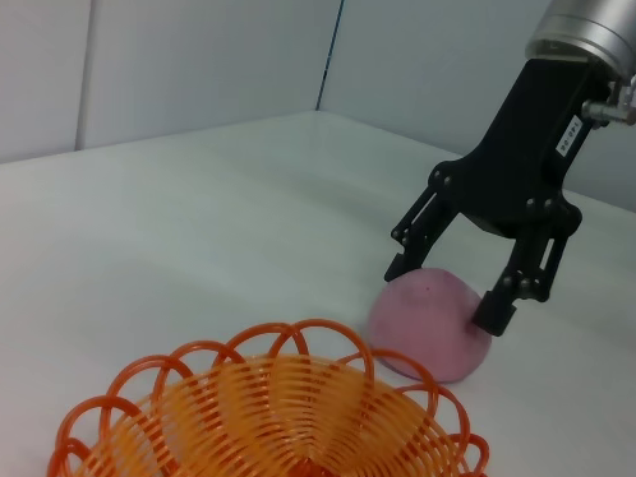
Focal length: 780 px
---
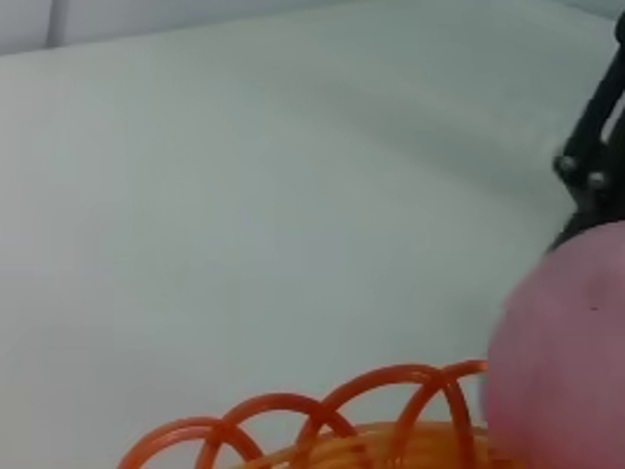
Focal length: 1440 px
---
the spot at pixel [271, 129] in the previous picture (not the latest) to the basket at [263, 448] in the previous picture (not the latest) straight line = 51.4 centimeters
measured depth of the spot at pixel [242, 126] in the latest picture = 57.5 centimeters
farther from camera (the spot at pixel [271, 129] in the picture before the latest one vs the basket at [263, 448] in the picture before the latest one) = The spot at pixel [271, 129] in the picture before the latest one
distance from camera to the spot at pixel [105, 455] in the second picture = 35.2 centimeters
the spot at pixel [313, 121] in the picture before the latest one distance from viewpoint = 84.9 centimeters
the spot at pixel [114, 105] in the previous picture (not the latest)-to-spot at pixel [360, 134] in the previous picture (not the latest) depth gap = 23.6 centimeters
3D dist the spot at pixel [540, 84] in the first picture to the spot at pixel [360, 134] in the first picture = 46.9 centimeters
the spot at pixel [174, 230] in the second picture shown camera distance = 47.5 centimeters
